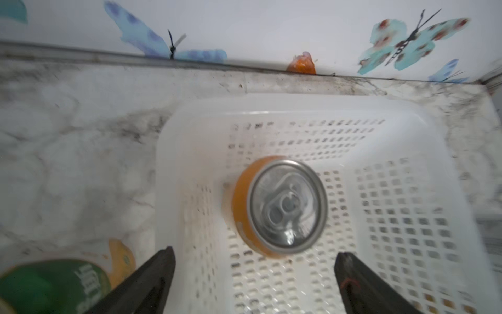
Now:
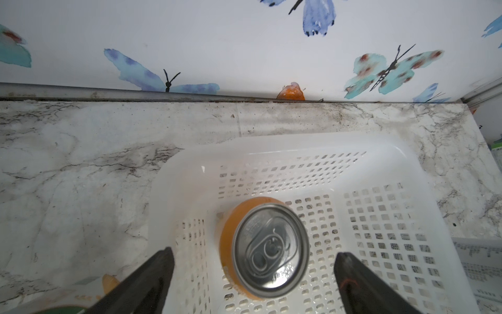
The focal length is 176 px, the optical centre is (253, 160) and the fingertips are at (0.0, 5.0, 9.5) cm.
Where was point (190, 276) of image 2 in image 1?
[196, 244]
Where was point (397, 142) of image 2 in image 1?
[418, 111]
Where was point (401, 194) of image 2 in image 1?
[419, 166]
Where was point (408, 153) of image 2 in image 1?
[430, 123]
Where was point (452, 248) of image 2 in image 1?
[470, 221]
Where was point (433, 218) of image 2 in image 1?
[452, 190]
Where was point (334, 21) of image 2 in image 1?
out of view
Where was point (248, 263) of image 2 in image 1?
[264, 218]
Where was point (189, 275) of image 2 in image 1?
[195, 243]
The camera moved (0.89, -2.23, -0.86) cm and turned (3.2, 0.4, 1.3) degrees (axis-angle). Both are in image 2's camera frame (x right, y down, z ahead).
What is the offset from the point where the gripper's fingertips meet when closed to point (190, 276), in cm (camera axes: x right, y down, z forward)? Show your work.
Match in image 1: (196, 244)
Lens distortion: small, but non-square pixels can throw off triangulation
Depth ≈ 15.0 cm
Right of the camera ≈ -5.4 cm
Down from the camera ≈ 9.3 cm
From the fingertips = (right, down, depth) - fingertips = (-5.4, 9.3, 15.0) - (0.0, 5.0, 9.5) = (-5.4, 4.3, 5.5) cm
Between the fingers? no
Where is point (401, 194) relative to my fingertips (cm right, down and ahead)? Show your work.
Match in image 1: (419, 166)
Lens distortion: small, but non-square pixels can throw off triangulation
Depth ≈ 18.6 cm
Right of the camera ≈ 15.7 cm
Down from the camera ≈ 3.3 cm
From the fingertips = (right, down, depth) - fingertips = (15.7, 3.3, 18.6) - (0.0, 5.0, 9.5) = (15.7, -1.7, 9.1) cm
Between the fingers? no
